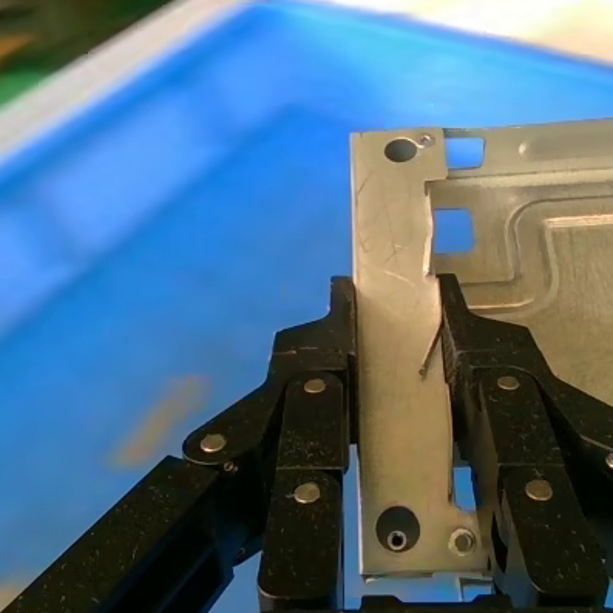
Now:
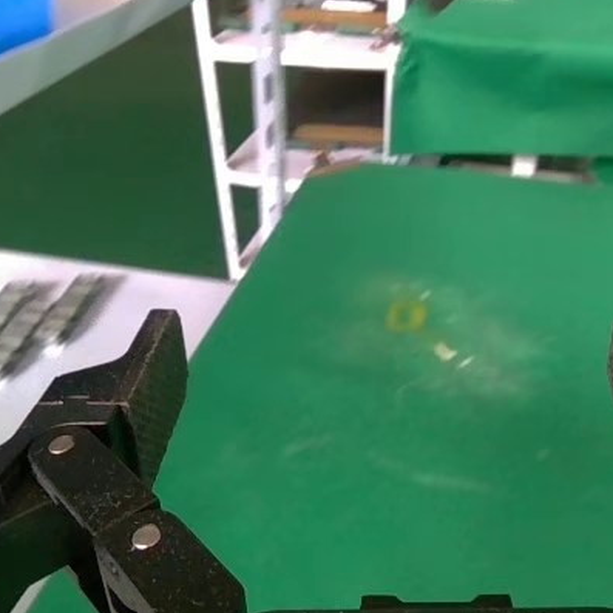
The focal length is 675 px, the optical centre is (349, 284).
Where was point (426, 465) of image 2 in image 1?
out of view
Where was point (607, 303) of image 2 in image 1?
out of view
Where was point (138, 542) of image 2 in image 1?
on the gripper
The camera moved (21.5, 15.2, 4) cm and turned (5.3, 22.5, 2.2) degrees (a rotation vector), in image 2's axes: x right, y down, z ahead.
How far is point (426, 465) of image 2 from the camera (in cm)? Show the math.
Match in image 1: out of view, so can't triangulate
Estimated depth ≈ 43.9 cm
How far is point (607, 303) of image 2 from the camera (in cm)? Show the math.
Match in image 1: out of view, so can't triangulate
Estimated depth ≈ 57.7 cm
